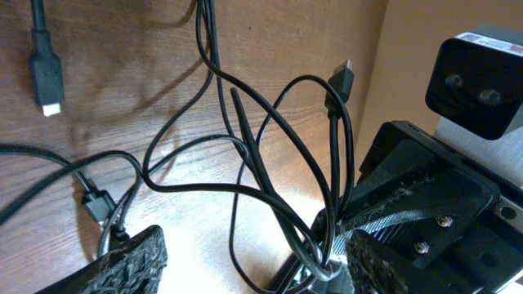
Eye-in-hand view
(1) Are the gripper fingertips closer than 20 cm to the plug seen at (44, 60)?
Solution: yes
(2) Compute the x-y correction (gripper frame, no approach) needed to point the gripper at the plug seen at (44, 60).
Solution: left by 10.1 cm and up by 5.5 cm
